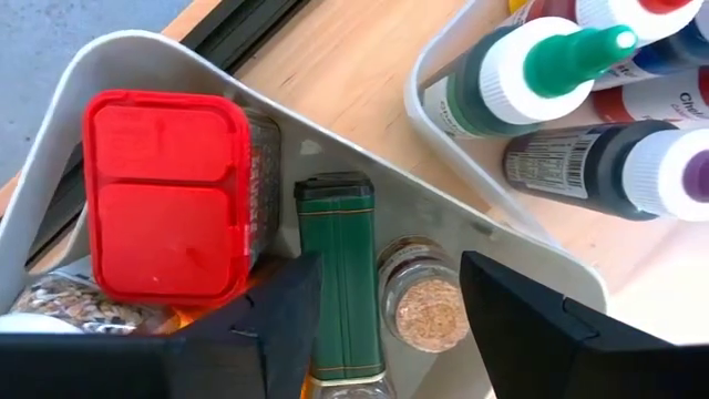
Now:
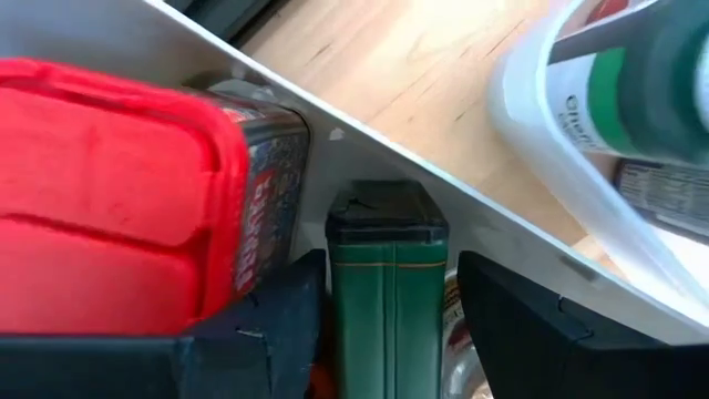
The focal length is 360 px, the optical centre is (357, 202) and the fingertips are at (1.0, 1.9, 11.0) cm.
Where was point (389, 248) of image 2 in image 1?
[336, 201]
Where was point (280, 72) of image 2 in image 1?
[260, 92]
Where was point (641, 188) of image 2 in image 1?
[516, 167]
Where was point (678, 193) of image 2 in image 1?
[532, 166]
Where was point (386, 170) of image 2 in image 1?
[339, 165]
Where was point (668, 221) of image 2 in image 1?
[531, 187]
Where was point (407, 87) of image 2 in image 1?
[349, 105]
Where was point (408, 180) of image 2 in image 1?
[355, 170]
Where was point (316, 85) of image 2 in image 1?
[285, 104]
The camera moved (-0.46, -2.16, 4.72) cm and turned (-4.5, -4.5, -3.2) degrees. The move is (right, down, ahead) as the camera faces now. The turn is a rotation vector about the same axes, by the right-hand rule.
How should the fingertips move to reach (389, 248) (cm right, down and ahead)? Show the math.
In image 1: (336, 201)
Lens distortion: small
Corrected for the turn = (336, 201) rotated by (4.5, 4.5, 3.2) degrees = (365, 172)
Disparity in y = 172 - 248 = -76 px
Pixels from centre = 172 - 202 = -30 px
Depth = (focal length * move down - pixels from centre * move ahead) / disparity = (360 * (-2.16) - (-30) * 4.72) / (-76) = (-777.6 - (-141.6)) / (-76) = -636 / (-76) = 8.4 cm
Right of the camera = (x - centre x) * depth / focal length = (389 - 357) * 8.4 / 360 = 0.7 cm
Down from the camera = (y - centre y) * depth / focal length = (248 - 202) * 8.4 / 360 = 1.1 cm
Offset = (right, down, depth) - fingertips = (0.7, 1.1, 8.4) - (1.0, 1.9, 11.0) = (-0.3, -0.8, -2.6) cm
Between the fingers? maybe
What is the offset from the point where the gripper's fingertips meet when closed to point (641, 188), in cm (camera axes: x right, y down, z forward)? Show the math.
In image 1: (516, 167)
Lens distortion: small
Corrected for the turn = (516, 167) rotated by (4.5, 4.5, 3.2) degrees = (556, 146)
Disparity in x = 556 - 641 = -85 px
Pixels from centre = 556 - 357 = 199 px
Depth = (focal length * move right - pixels from centre * move ahead) / disparity = (360 * (-0.46) - 199 * 4.72) / (-85) = (-165.6 - 939.28) / (-85) = -1104.88 / (-85) = 13.0 cm
Right of the camera = (x - centre x) * depth / focal length = (641 - 357) * 13.0 / 360 = 10.3 cm
Down from the camera = (y - centre y) * depth / focal length = (188 - 202) * 13.0 / 360 = -0.5 cm
Offset = (right, down, depth) - fingertips = (10.3, -0.5, 13.0) - (1.0, 1.9, 11.0) = (9.3, -2.4, 2.0) cm
Between the fingers? no
